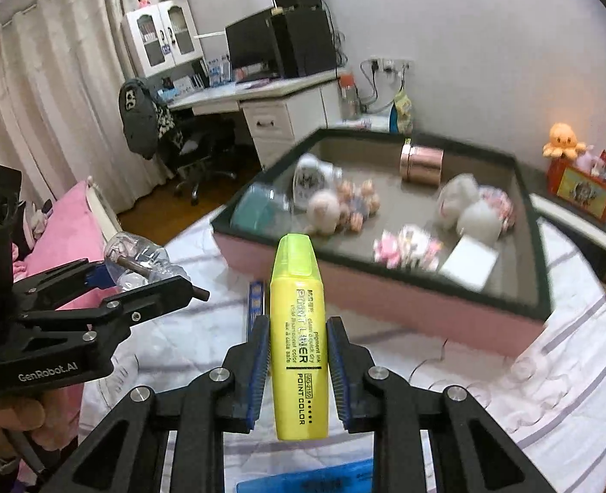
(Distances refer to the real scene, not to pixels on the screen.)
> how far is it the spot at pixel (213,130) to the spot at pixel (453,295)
~193.9 centimetres.
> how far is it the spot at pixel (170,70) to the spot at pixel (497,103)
~243.0 centimetres.
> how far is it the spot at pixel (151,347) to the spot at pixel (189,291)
~12.1 centimetres.
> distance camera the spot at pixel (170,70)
~177.1 centimetres.
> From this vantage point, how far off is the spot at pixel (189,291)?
~13.6 centimetres.
